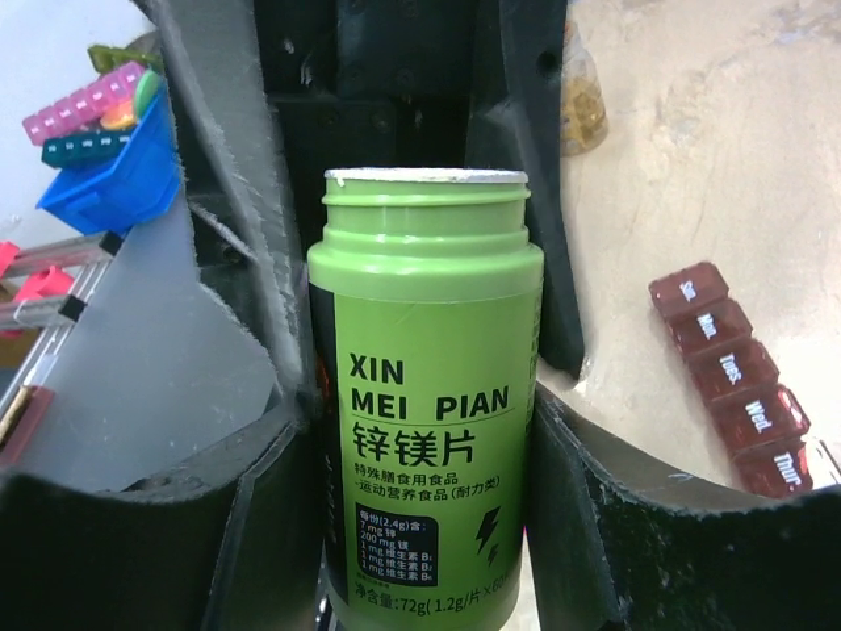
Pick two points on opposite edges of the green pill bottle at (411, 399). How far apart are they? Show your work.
Real span ≈ 4.1 cm
Edges: (327, 399), (532, 399)
Span in the image = 532 − 327 = 205 px
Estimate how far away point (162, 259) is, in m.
0.663
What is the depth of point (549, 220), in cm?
12.4
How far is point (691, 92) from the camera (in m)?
0.414
